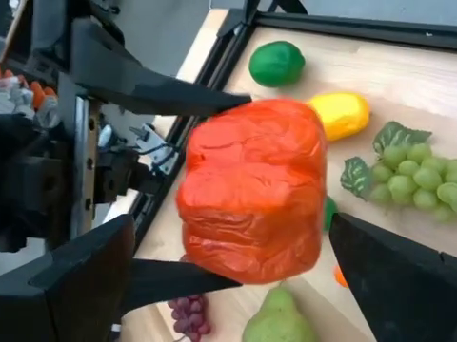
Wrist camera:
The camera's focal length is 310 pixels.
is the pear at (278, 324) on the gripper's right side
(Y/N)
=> Y.
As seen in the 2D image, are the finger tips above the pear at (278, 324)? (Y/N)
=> Y.
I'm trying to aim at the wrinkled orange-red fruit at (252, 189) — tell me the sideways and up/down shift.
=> 6 millimeters to the right; 15 millimeters up.
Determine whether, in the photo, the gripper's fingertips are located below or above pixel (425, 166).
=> Below.
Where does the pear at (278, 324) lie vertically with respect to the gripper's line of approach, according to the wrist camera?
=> 209 millimeters down.
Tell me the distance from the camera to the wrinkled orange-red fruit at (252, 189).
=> 100 millimeters.
